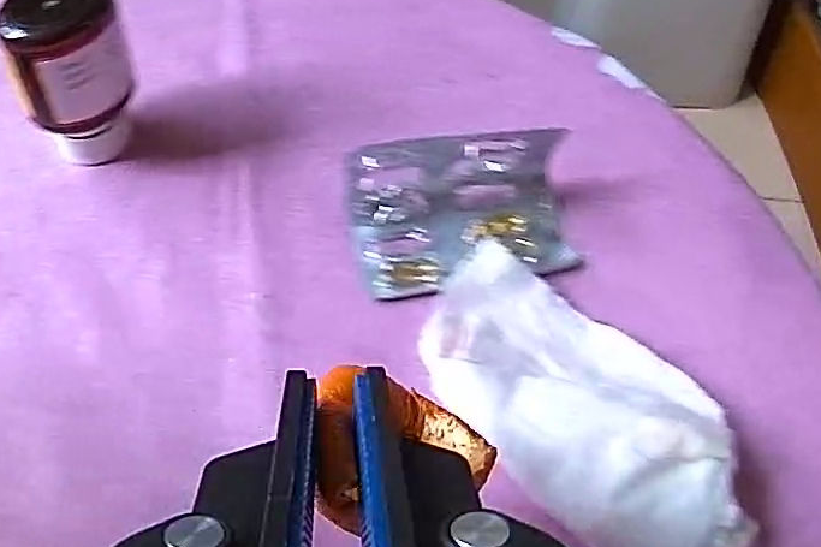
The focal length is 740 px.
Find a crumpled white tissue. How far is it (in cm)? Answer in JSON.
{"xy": [587, 434], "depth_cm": 17.8}
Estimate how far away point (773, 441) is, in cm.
19.1
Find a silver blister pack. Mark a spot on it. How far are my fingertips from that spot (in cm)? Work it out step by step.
Where the fingertips would meet: at (339, 406), depth ≈ 12.9 cm
Silver blister pack: at (454, 212), depth ≈ 25.0 cm
Forward = object depth − fingertip depth = 25.0 − 12.9 = 12.1 cm
Right of the fingertips ≈ 4.0 cm
Down from the fingertips ≈ -3.3 cm
Total distance = √(forward² + right² + down²) = √(12.1² + 4.0² + (-3.3)²) = 13.2 cm
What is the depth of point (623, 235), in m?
0.24
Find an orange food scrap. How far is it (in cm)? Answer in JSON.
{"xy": [340, 446], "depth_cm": 10.7}
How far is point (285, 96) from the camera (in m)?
0.29
